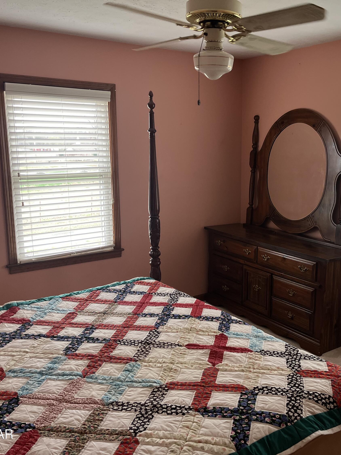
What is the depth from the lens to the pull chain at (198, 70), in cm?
200.8
